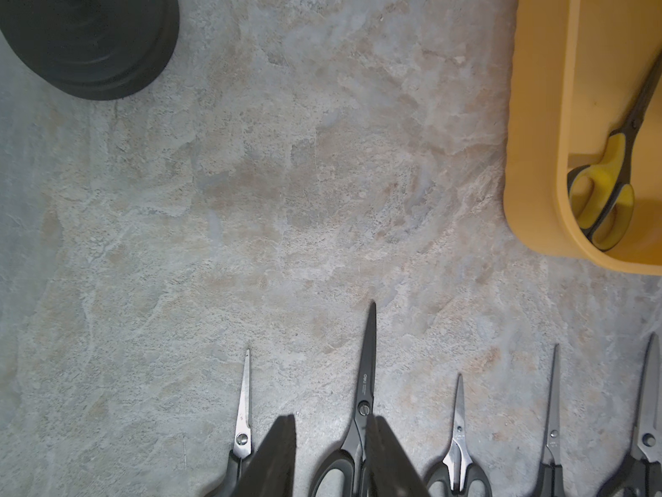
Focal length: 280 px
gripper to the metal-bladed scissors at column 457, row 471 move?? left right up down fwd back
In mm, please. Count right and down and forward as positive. 95, 152, 65
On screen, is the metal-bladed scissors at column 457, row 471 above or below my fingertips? below
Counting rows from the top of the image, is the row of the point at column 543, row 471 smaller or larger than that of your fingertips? larger
